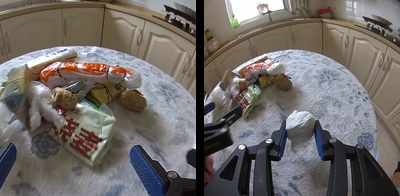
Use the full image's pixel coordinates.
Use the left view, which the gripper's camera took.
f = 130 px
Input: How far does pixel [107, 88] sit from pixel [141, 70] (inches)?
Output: about 7.2 in
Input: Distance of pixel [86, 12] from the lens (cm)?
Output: about 99.0 cm
